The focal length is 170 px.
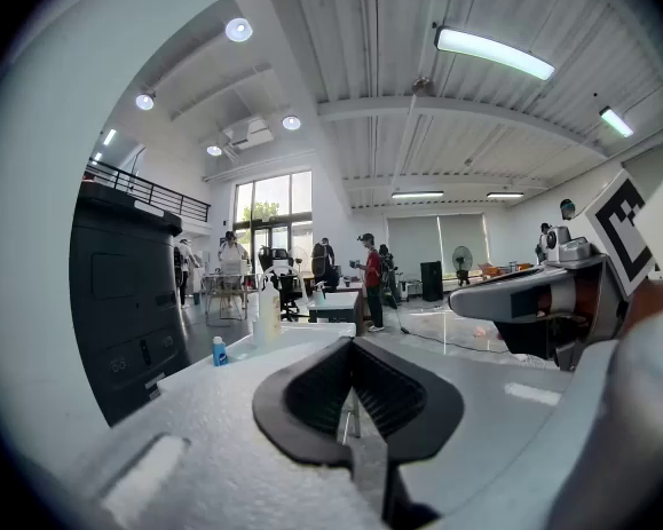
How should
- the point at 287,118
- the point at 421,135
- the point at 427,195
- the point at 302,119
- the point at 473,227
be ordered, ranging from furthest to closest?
the point at 473,227
the point at 287,118
the point at 427,195
the point at 421,135
the point at 302,119

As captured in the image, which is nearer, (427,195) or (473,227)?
(427,195)

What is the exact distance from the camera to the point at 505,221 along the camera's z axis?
404.5cm

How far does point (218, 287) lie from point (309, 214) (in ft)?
11.347

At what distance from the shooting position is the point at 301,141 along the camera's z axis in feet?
15.592

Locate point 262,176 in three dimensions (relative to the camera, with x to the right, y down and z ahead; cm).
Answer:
(-253.9, -315.1, 565.2)

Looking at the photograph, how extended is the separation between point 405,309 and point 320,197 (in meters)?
4.084

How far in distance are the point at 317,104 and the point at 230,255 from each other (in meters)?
2.981

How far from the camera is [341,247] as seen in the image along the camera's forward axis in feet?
16.861

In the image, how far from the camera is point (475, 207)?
14.288ft

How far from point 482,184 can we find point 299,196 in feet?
17.284

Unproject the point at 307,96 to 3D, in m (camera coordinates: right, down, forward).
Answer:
(-0.251, -1.501, 1.156)

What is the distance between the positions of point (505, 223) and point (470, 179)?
306.0 cm

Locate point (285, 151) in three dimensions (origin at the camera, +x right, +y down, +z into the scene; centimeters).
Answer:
(-153.3, -360.8, 485.5)

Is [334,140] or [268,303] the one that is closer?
[268,303]

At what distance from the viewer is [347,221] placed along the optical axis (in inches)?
200.93

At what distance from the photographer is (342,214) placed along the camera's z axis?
201.34 inches

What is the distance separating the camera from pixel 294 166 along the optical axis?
532.6cm

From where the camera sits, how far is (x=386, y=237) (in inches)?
195.42

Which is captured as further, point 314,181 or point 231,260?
point 314,181

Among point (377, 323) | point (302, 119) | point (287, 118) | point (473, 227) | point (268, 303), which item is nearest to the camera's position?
point (268, 303)

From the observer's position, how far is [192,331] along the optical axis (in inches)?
85.72

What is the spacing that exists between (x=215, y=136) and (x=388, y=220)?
6283mm
